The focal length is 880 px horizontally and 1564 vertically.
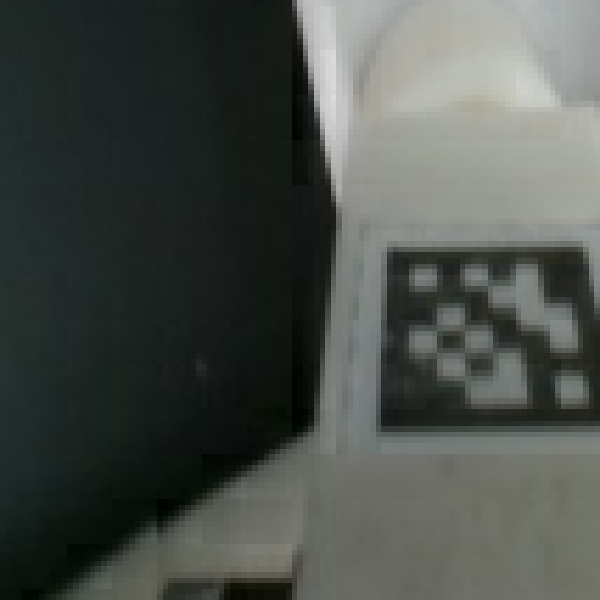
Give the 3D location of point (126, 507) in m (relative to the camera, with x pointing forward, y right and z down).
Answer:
(0.163, -0.030, 0.020)

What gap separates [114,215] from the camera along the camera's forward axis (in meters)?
0.151

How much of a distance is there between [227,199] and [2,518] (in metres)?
0.050

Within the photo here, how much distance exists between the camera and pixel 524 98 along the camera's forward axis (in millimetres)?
116

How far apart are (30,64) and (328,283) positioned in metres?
0.051

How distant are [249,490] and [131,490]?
2.2 centimetres

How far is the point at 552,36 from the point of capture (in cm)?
14.1

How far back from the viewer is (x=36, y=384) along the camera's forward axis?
0.519 feet

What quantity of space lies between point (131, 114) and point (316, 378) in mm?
40

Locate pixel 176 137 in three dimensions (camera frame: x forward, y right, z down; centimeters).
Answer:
(14.8, -2.0, -1.5)

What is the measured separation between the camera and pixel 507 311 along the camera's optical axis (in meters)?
0.078

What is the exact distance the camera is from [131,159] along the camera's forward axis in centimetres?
14.9

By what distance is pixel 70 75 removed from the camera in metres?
0.147

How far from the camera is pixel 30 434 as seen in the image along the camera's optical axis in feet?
0.526

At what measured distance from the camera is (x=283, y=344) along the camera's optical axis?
155 mm

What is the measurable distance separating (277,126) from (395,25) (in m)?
0.022

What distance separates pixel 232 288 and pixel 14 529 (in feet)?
0.147

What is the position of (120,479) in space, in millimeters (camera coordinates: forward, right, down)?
(161, -30, 17)
